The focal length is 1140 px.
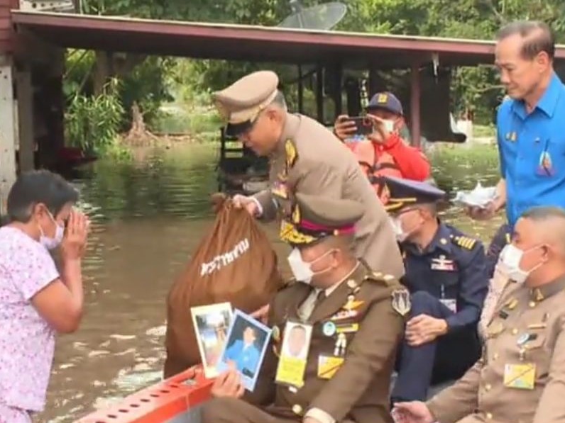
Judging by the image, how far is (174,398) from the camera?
3925 mm

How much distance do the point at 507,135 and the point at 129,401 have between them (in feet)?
5.64

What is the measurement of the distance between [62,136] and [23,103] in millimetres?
5435

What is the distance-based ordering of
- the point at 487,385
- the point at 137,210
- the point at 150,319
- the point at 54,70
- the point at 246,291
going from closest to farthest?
the point at 487,385 < the point at 246,291 < the point at 150,319 < the point at 137,210 < the point at 54,70

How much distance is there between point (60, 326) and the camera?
12.2ft

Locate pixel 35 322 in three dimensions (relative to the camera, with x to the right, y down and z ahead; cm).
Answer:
(-81, 37, 374)

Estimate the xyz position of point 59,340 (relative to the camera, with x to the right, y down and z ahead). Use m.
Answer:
(-1.70, 0.98, 8.63)

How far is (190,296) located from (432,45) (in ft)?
39.5

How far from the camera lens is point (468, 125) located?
121 feet

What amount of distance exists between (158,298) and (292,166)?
628cm

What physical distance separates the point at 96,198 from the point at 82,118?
8.36m

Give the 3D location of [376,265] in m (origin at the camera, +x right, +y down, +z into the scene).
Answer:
(0.35, 0.20, 4.25)

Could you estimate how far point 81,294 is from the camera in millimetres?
3808

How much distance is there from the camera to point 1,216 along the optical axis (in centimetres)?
1472

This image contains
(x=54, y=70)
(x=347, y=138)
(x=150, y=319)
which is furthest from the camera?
(x=54, y=70)

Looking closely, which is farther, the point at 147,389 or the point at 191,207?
the point at 191,207

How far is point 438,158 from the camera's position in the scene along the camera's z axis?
29571mm

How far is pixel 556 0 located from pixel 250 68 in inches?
409

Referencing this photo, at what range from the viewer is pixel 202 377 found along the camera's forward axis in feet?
13.7

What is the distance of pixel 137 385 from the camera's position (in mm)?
7313

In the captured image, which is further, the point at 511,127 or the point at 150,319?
the point at 150,319

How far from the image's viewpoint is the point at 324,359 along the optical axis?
392 cm
